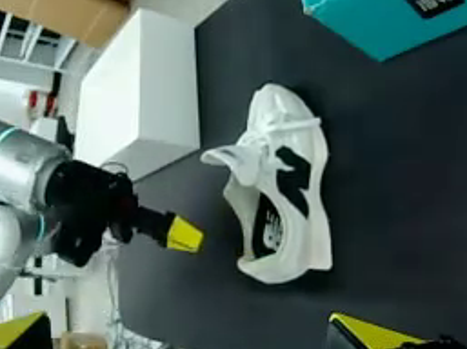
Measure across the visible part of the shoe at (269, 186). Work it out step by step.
Real span: about 13.9 cm
Opposite edges: (228, 201), (324, 168)
Apparent span = sqrt((324 - 228)^2 + (201 - 168)^2) = 102 px
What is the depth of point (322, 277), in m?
0.493
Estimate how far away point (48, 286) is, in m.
3.835
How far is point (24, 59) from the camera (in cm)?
469.0
